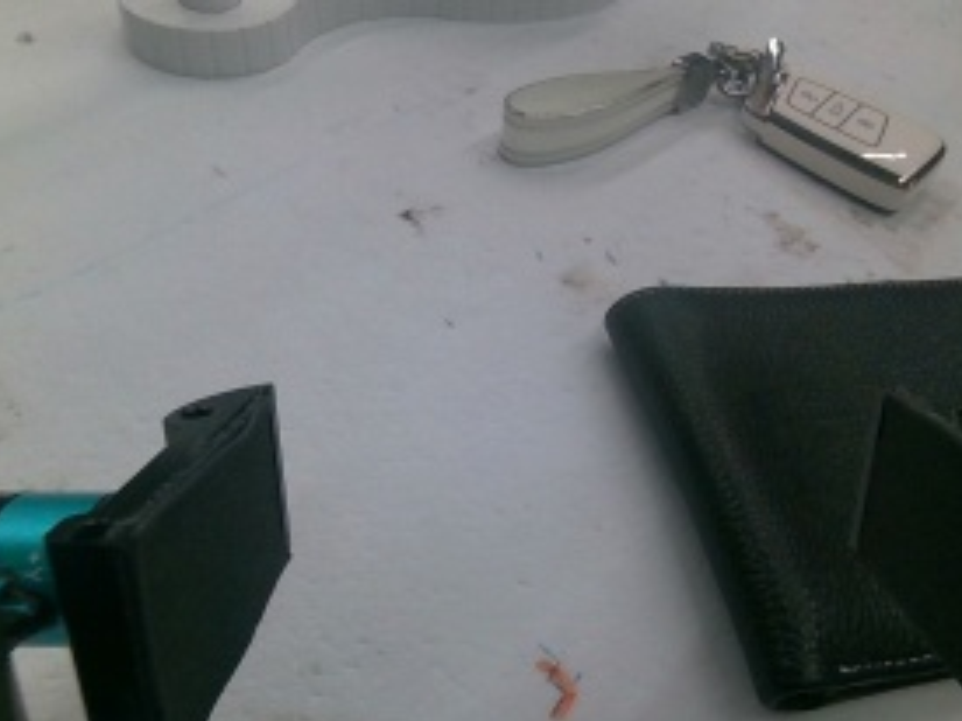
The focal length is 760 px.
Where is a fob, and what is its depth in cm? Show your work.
Position in the image: (841, 134)
Endpoints: (752, 92), (921, 177)
Size in pixels = √((921 - 752)² + (177 - 92)²) = 189 px
Physical size ≈ 6.4 cm
Distance = focal length × physical size / size in pixels = 760 × 6.4 / 189 = 25.7 cm
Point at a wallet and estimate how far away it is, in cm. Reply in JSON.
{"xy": [764, 369], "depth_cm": 17.9}
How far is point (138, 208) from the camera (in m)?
0.21
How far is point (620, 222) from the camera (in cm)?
23.1
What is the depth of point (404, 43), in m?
0.28
